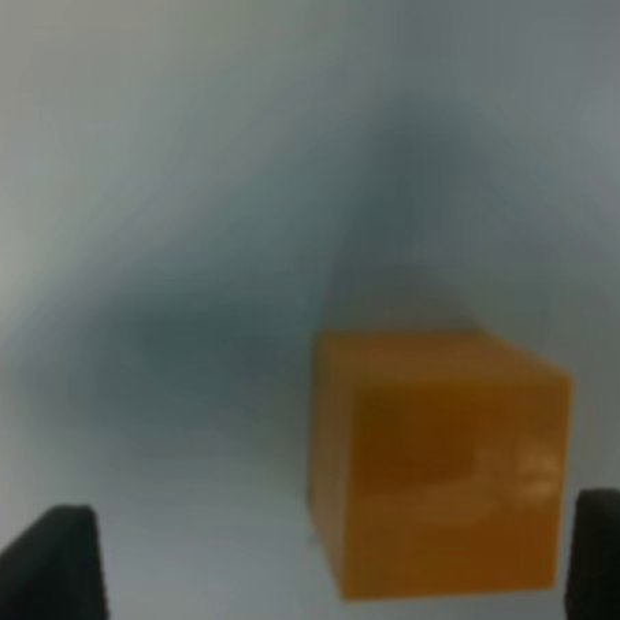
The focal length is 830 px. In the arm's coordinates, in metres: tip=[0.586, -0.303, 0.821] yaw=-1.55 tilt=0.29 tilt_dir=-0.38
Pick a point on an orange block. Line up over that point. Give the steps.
Orange block: at (440, 430)
Going straight down, the gripper lands at: (268, 432)
Gap right in the image ≈ 0.025 m
Gap up in the image ≈ 0.010 m
Image right, in the arm's axes = (cos(yaw), sin(yaw)) = (cos(-1.55), sin(-1.55)) = (0.021, -1.000)
Image up, in the arm's axes = (-sin(yaw), cos(yaw)) = (1.000, 0.021)
Move = gap right × image right + gap up × image up = 0.025 × (0.021, -1.000) + 0.010 × (1.000, 0.021) = (0.011, -0.025) m
Goal = tip + move = (0.586, -0.303) + (0.011, -0.025) = (0.597, -0.328) m
Length of the move = √(0.011² + (-0.025)²) = 0.027 m
Lined up before moving (within 0.02 m)? 0.027 ≥ 0.02, so no
